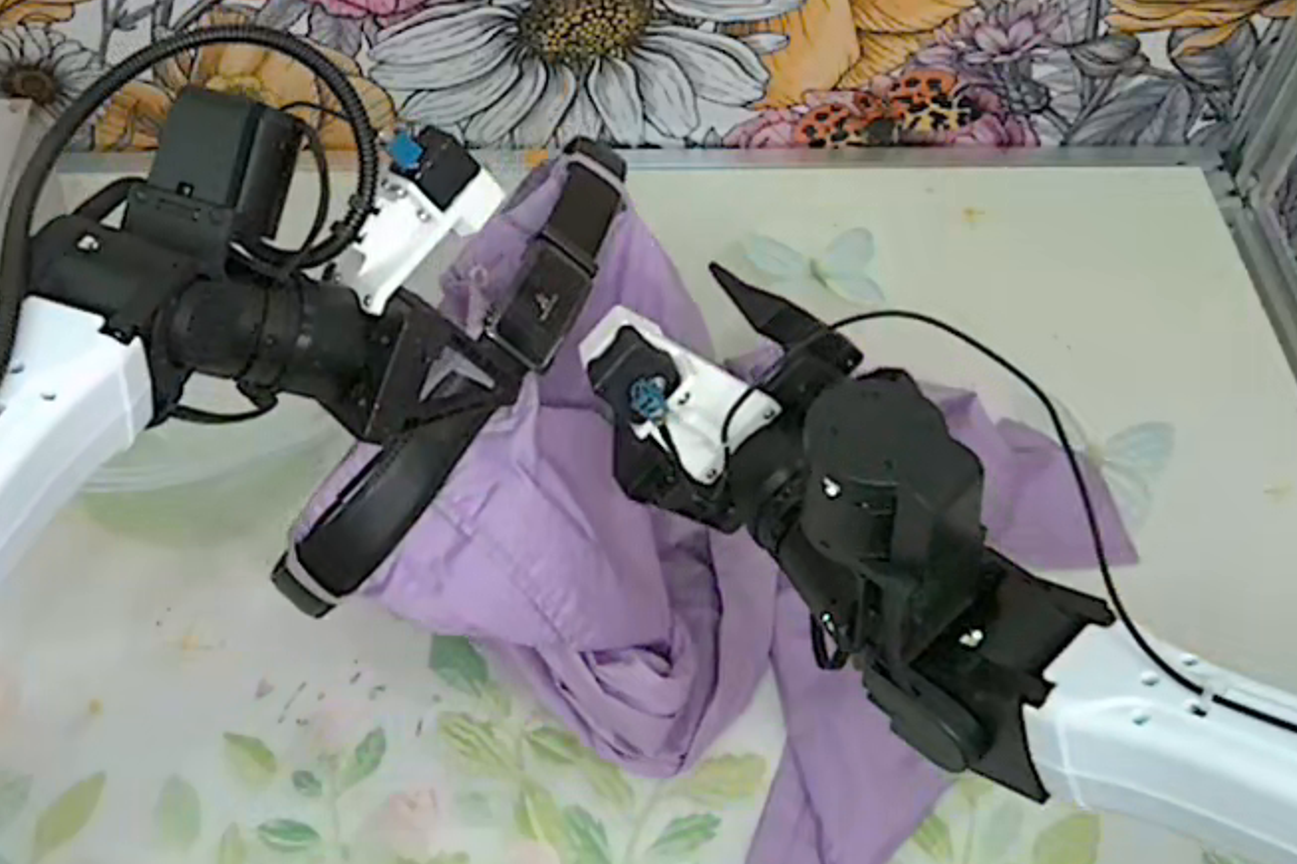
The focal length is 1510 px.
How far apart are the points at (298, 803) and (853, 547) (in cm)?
43.2
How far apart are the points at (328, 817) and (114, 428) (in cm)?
41.0
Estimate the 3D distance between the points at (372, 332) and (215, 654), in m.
0.34
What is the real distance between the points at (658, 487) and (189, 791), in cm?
37.3
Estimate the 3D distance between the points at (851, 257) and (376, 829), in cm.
57.8
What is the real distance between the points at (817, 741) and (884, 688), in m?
0.29
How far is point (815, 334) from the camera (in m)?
0.73
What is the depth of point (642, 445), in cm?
75.7
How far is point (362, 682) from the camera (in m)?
0.95
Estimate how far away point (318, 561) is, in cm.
77.6
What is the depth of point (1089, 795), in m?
0.58
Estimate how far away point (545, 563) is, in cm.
77.2
